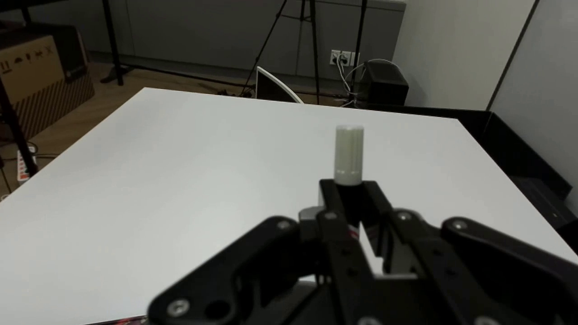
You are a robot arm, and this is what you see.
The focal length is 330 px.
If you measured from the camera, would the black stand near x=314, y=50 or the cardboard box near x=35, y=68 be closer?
the cardboard box
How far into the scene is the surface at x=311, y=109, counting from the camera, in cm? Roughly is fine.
approximately 82cm
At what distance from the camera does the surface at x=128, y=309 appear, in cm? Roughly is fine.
approximately 34cm
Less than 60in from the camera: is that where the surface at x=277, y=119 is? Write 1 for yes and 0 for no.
1
